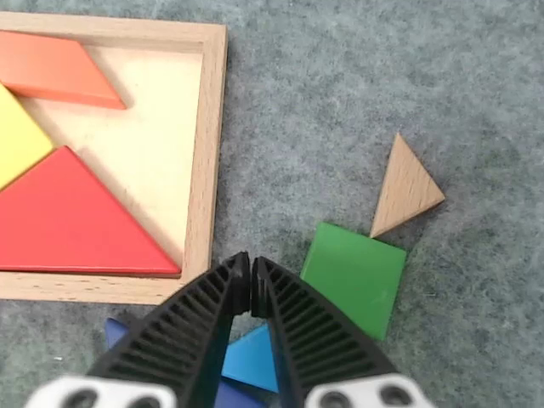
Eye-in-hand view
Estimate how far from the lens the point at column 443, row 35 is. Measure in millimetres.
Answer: ~186 millimetres
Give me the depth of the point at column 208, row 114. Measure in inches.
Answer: ~6.5 inches
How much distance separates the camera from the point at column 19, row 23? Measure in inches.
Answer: ~6.8 inches
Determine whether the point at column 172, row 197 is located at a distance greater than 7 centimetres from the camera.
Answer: Yes
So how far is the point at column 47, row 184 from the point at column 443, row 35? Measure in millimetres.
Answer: ~188 millimetres
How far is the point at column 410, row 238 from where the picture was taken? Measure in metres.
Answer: ~0.161 metres
